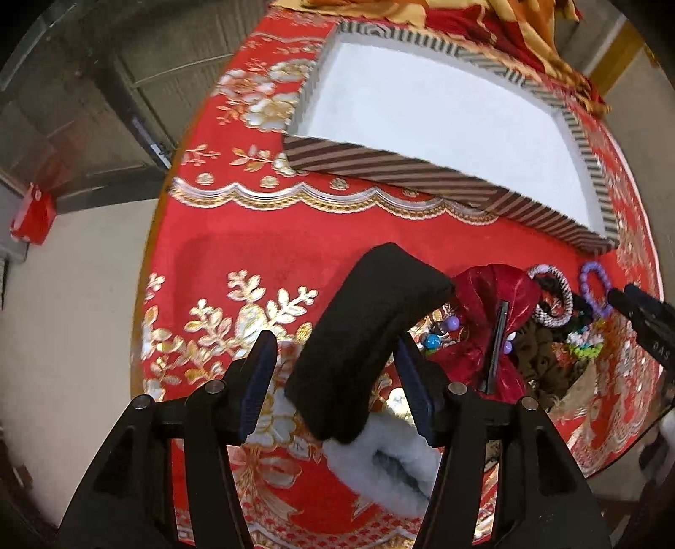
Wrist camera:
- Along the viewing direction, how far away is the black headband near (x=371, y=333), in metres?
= 0.117
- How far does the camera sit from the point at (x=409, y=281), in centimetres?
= 12.9
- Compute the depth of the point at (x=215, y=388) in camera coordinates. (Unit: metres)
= 0.074
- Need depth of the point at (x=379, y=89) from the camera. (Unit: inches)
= 8.0
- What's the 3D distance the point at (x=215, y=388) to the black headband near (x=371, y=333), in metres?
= 0.072
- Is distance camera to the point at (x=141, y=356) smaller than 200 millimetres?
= yes
